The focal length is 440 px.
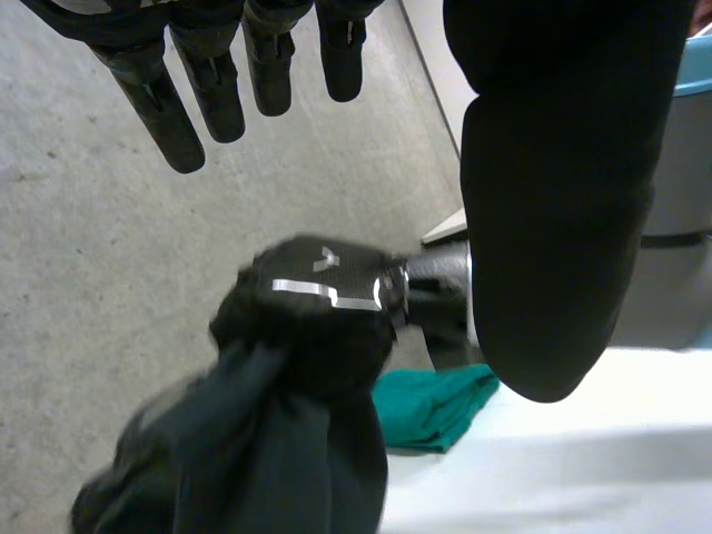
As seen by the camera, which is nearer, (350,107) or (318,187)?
(318,187)

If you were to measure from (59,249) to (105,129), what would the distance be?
24.1 cm

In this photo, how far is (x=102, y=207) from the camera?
2.284 ft

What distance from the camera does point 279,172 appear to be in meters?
1.12

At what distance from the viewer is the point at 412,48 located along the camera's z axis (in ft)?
8.03

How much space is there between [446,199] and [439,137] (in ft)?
1.43

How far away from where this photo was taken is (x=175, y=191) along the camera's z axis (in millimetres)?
825

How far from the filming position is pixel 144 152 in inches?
31.23

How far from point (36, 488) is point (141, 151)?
549mm

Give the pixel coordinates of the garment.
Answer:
(250,446)

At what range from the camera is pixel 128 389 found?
2.130 ft

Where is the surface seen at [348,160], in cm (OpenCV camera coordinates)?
(-2.8, -36.6, 145.4)

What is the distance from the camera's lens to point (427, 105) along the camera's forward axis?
2.41m

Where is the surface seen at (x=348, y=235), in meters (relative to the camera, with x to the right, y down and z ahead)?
(-0.025, -0.107, 1.319)

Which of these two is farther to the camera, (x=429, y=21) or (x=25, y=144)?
(x=429, y=21)

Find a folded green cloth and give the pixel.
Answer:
[434,406]

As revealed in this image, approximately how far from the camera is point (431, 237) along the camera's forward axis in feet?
5.88

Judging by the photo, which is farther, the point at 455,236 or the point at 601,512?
the point at 455,236

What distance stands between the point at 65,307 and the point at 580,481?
675mm
